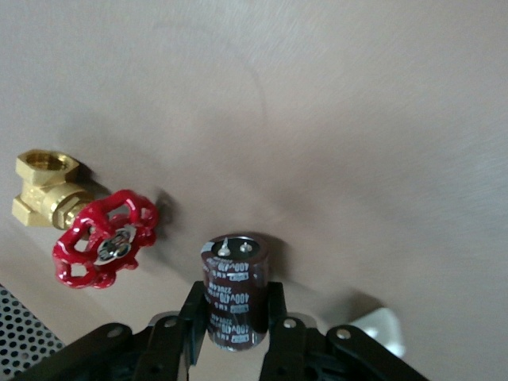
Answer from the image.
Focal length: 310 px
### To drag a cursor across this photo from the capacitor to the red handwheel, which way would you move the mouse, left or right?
left

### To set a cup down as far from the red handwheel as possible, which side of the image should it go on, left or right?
right

